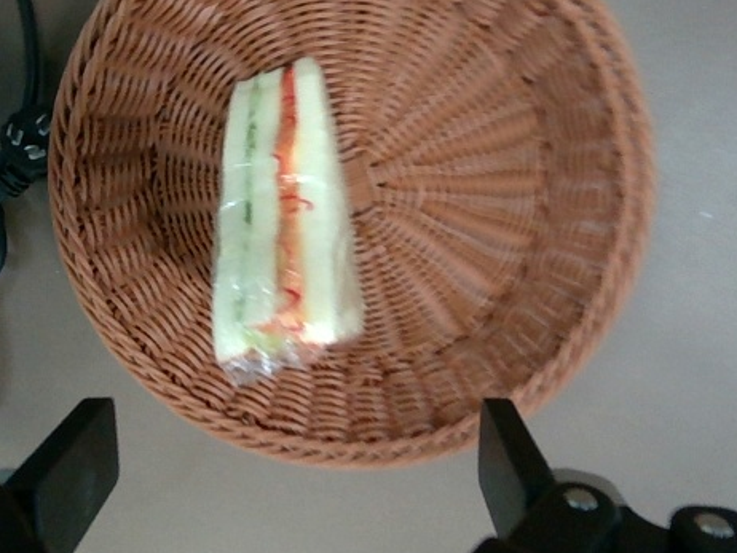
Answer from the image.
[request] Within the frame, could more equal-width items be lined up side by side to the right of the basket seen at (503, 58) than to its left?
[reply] no
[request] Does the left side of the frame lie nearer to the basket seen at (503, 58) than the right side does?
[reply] no
